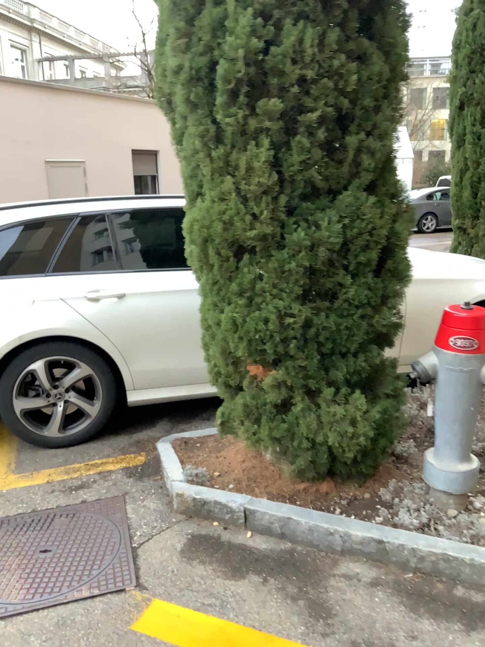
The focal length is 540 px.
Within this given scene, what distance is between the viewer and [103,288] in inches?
124

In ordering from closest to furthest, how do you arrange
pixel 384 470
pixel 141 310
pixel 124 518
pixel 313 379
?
pixel 313 379
pixel 124 518
pixel 384 470
pixel 141 310

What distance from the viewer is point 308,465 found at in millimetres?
2426

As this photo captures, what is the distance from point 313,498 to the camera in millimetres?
2432

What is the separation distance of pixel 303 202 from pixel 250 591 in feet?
4.75

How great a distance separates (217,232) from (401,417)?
1.23 m

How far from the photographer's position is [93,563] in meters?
2.13

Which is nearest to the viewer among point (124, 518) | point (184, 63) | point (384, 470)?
point (184, 63)

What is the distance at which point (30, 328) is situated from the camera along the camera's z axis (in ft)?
9.96

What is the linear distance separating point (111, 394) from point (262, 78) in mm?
2061

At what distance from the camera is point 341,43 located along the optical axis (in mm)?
1899

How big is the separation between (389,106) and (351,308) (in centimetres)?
78

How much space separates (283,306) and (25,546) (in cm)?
148

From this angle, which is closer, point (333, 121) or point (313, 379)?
point (333, 121)

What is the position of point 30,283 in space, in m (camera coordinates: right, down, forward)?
(-1.20, -0.19, 3.08)

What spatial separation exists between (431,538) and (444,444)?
41 cm

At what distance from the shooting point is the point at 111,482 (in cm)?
277

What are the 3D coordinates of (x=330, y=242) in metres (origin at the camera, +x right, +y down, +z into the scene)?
(0.34, -0.28, 2.07)

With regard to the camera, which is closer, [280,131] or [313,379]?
[280,131]

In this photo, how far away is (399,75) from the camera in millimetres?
1992

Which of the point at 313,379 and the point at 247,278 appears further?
the point at 313,379

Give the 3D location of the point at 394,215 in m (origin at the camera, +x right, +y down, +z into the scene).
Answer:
(0.63, -0.42, 2.23)

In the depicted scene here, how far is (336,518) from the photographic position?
7.03 ft
